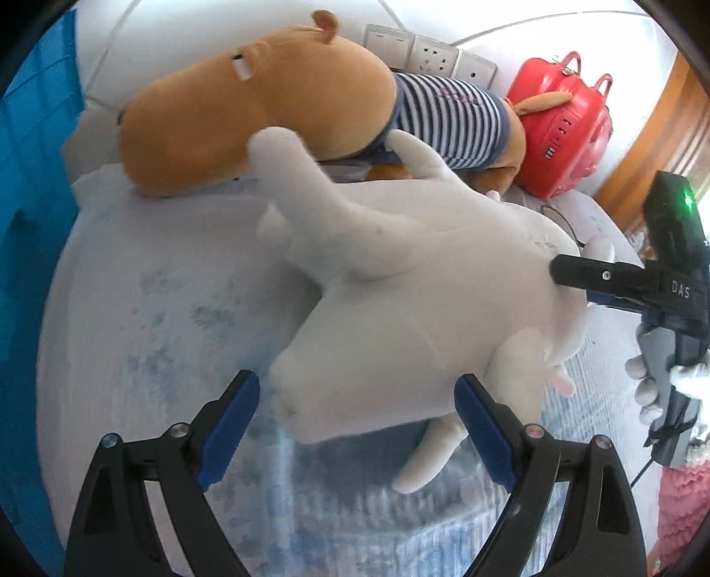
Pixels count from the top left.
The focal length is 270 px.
The camera is separated from the pale blue bedspread near (147,320) by 17.8 cm.
Comparing the spot at (451,141) with the spot at (331,446), the nearer to the camera is the spot at (331,446).
Checking the spot at (520,157) against the spot at (411,475), the farther from the camera turns out to be the spot at (520,157).
The spot at (451,141) lies at a distance from the spot at (411,475) of about 31.4 cm.
The spot at (270,274) lies at roughly 21.9 cm from the camera.
From the viewpoint of this photo, the spot at (204,236) is 22.5 cm away.
The distance between the lens and the spot at (569,310) is 13.0 cm.
